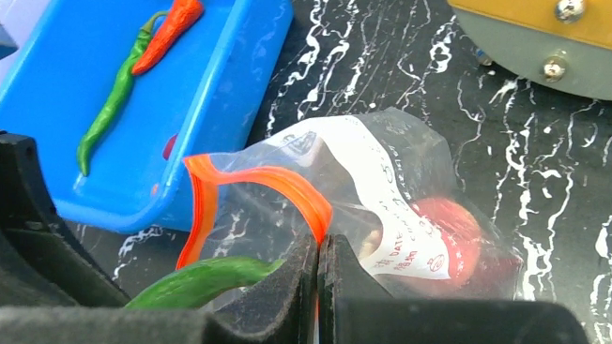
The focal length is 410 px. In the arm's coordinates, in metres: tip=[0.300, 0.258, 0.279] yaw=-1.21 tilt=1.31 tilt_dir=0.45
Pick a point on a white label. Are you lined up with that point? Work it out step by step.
White label: pixel (410, 254)
Spot straight below the gripper: (417, 320)
Offset right in the picture ≈ 0.028 m
Offset up in the picture ≈ -0.001 m
Picture right, in the arm's axes = (cos(yaw), sin(yaw)) = (cos(-1.21), sin(-1.21)) = (0.353, -0.936)
Picture up, in the arm's axes = (-sin(yaw), cos(yaw)) = (0.936, 0.353)
Move = offset right × picture right + offset up × picture up = 0.028 × (0.353, -0.936) + (-0.001) × (0.936, 0.353) = (0.009, -0.027) m
Target = tip + move = (0.300, 0.258) + (0.009, -0.027) = (0.309, 0.231) m
Distance to move = √(0.009² + (-0.027)²) = 0.028 m
Lined up (within 0.02 m)? 0.028 ≥ 0.02, so no
